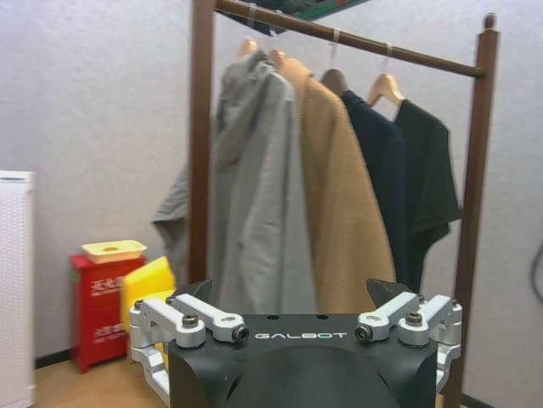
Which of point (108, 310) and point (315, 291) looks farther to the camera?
point (108, 310)

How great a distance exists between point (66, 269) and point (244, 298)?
1720 mm

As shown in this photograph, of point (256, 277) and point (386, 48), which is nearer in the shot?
point (256, 277)

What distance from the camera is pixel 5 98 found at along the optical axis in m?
1.569

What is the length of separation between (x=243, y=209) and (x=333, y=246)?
15.7 centimetres

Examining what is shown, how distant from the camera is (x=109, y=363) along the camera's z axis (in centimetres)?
178.4

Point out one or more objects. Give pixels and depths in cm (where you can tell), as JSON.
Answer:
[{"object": "red box", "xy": [106, 306], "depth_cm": 175.1}, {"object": "tan coat", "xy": [344, 213], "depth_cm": 44.5}, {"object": "grey jacket", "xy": [254, 195]}]

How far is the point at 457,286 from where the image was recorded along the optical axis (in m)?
0.935

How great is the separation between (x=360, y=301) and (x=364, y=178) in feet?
0.542

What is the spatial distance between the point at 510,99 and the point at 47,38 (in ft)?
7.375

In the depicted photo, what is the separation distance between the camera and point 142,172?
2060mm

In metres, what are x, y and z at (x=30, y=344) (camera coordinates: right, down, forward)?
(-1.006, 0.558, 1.373)

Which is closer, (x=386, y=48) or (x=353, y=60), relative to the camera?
(x=386, y=48)

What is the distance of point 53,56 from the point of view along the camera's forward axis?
168.0 centimetres

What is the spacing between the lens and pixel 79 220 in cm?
184.3

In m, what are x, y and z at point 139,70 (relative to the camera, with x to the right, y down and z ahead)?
(-0.796, -0.833, 1.982)

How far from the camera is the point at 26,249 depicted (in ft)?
4.324

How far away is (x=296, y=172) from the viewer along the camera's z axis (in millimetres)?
421
